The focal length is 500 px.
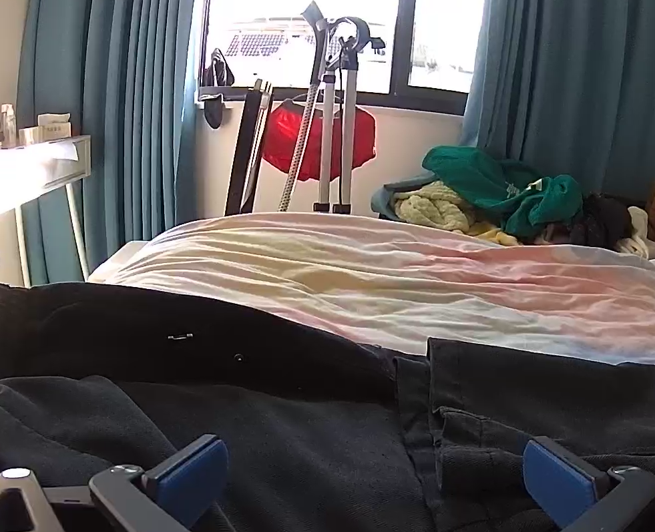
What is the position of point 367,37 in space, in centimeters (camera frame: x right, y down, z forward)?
(9.1, -60.3, 121.0)

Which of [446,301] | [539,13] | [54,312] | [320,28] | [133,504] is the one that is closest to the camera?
[133,504]

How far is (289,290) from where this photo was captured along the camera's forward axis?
25.30 inches

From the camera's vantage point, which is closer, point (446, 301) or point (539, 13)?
point (446, 301)

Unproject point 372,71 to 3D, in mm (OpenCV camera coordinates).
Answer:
(179, -843, 2040)

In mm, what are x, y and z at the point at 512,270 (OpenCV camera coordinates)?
(305, 4, 789)

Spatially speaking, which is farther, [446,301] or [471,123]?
[471,123]

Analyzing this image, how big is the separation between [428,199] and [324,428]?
4.936ft

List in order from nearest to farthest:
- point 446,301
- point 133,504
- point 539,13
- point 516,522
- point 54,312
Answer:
point 133,504
point 516,522
point 54,312
point 446,301
point 539,13

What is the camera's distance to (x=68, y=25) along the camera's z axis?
1723 mm

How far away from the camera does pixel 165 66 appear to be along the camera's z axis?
1812 mm

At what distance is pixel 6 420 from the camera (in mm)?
226

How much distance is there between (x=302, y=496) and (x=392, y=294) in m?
0.444

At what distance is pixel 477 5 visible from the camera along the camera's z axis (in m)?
1.883

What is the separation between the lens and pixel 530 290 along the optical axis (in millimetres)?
725

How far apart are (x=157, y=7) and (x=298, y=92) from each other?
728 mm

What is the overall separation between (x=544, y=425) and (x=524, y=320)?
291mm

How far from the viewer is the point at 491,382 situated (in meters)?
0.409

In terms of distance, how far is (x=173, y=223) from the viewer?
1989mm

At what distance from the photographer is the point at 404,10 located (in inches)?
76.05

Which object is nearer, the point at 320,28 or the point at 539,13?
the point at 320,28

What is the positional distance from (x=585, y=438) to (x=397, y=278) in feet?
1.286

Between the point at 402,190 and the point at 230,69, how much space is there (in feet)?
3.132
